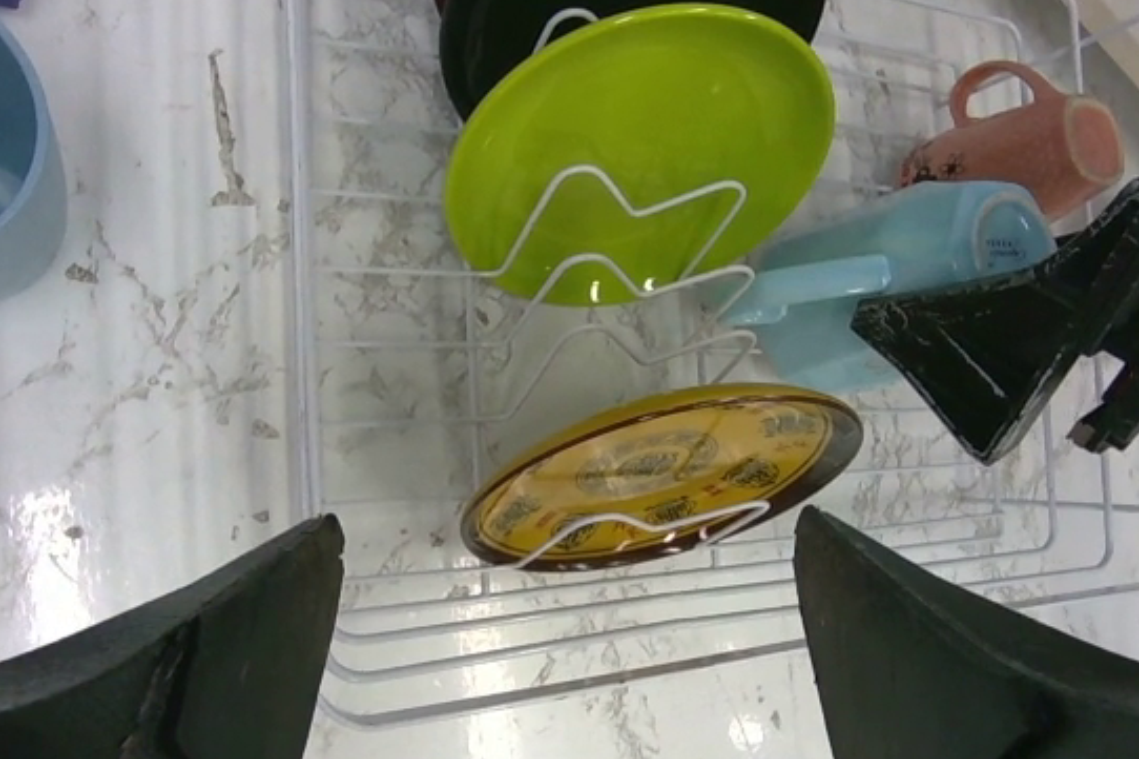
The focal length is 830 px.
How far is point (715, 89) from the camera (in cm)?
28.7
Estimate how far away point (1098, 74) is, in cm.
54.4
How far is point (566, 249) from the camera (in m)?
0.33
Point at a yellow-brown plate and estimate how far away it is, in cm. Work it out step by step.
Position in the image: (658, 472)
Edge pixels: (463, 536), (856, 415)
Size in the image = √((856 − 463)² + (536 − 415)²) = 411 px
Real size ≈ 14.5 cm
Depth = focal length × real size / size in the image = 830 × 14.5 / 411 = 29.3 cm
